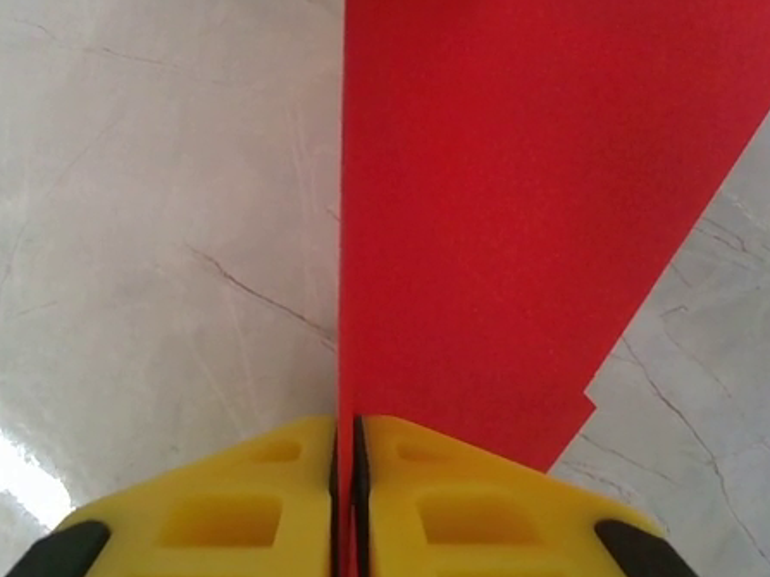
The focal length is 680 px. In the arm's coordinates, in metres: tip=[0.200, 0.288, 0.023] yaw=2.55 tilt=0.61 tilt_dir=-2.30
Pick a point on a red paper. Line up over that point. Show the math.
Red paper: pixel (538, 176)
Where the gripper would land: (341, 428)
Gap right in the image ≈ 0.033 m
Gap up in the image ≈ 0.040 m
Image right, in the arm's axes = (cos(yaw), sin(yaw)) = (cos(2.55), sin(2.55)) = (-0.830, 0.558)
Image up, in the arm's axes = (-sin(yaw), cos(yaw)) = (-0.558, -0.830)
Move = gap right × image right + gap up × image up = 0.033 × (-0.830, 0.558) + 0.040 × (-0.558, -0.830) = (-0.050, -0.015) m
New position = tip + move = (0.200, 0.288) + (-0.050, -0.015) = (0.150, 0.273) m
Length of the move = √((-0.050)² + (-0.015)²) = 0.052 m
Lined up to begin with (within 0.02 m)? 0.052 ≥ 0.02, so no
